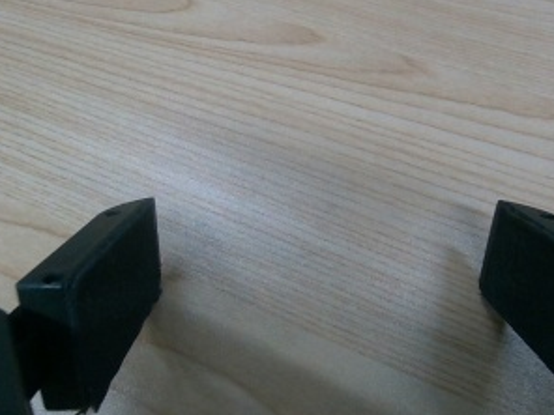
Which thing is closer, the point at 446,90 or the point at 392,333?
the point at 392,333

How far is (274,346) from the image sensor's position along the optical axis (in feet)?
0.308

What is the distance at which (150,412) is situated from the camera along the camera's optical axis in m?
0.088

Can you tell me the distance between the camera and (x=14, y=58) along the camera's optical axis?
0.138 meters

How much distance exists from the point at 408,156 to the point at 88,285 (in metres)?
0.091

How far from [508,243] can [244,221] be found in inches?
2.44

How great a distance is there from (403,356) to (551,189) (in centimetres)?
6.5

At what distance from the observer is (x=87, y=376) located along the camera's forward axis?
62 millimetres

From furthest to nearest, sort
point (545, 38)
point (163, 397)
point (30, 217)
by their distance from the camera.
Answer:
point (545, 38), point (30, 217), point (163, 397)

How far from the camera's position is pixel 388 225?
108mm

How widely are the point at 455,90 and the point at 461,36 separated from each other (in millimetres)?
26

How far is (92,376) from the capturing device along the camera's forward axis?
0.064 meters

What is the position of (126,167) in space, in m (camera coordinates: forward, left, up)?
(0.117, 0.043, 0.012)

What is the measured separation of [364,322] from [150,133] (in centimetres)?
8.1

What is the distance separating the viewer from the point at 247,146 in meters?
0.120

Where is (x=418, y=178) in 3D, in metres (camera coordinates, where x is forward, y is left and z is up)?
(0.114, -0.040, 0.008)

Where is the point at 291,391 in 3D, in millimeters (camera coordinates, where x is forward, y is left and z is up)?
(90, -3, -41)

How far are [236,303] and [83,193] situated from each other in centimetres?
5.4

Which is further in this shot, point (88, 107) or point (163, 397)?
point (88, 107)

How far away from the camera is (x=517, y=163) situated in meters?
0.116

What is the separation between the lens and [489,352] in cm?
9.3

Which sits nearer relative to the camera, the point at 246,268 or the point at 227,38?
the point at 246,268

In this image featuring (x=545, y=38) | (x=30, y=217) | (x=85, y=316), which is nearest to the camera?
(x=85, y=316)
